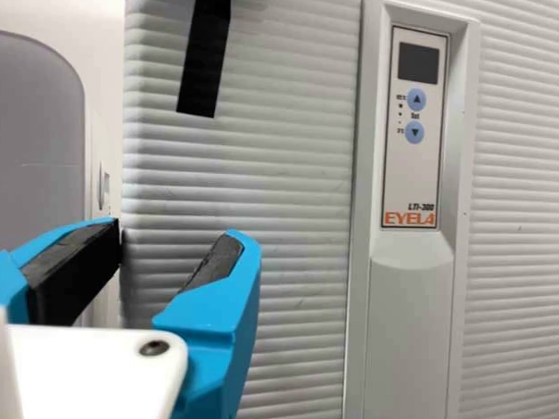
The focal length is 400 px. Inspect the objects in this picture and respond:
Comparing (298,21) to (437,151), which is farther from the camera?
(437,151)

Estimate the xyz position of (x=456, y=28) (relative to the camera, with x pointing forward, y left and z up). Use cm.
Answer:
(25.3, -11.1, 11.4)

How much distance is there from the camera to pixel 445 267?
0.260m

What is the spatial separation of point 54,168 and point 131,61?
0.107 meters

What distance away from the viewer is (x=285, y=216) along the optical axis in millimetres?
227

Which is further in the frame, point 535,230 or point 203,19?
point 535,230

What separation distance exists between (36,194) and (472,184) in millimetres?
284

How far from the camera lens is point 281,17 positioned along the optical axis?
0.219 metres

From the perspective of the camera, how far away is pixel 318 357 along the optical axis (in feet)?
0.784

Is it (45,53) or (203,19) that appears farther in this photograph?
(45,53)

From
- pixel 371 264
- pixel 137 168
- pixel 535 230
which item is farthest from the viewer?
pixel 535 230

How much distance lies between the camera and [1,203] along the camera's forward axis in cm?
25.0

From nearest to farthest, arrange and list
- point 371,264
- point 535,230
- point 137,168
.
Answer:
point 137,168 → point 371,264 → point 535,230

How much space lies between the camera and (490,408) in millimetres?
286

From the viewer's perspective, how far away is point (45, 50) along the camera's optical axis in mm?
257

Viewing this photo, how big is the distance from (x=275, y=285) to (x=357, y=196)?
70 millimetres

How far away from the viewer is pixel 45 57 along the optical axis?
0.257m

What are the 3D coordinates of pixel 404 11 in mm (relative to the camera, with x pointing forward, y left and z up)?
(240, -74, 118)

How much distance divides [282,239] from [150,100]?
10.1cm

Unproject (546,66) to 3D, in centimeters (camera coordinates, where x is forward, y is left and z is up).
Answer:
(28.1, -18.6, 10.0)

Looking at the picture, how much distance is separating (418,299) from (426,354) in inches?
1.44

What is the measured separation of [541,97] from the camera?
0.282 metres
